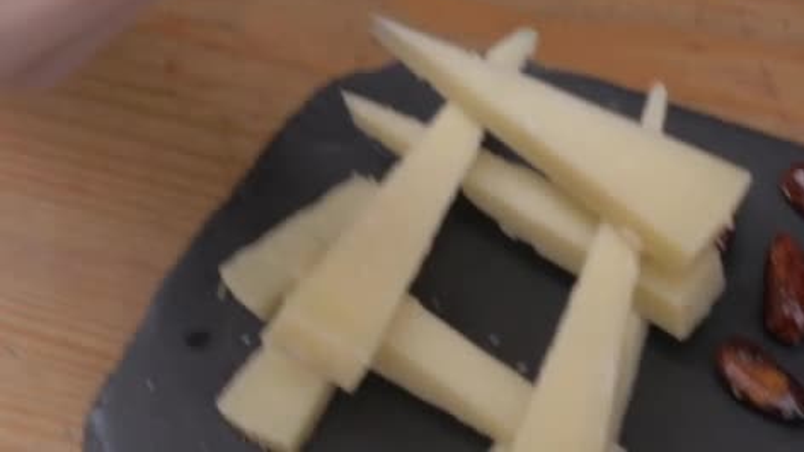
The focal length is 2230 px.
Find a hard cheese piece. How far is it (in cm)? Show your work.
Position in the image: (588, 149)
Endpoints: (373, 29), (724, 224)
Apparent span = √((724 - 373)² + (224 - 29)²) = 402 px
Actual span ≈ 8.0 cm
Depth = focal length × actual span / apparent span = 2230 × 8.0 / 402 = 44.4 cm
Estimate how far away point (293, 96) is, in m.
0.494
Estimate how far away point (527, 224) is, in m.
0.453
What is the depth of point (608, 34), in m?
0.504
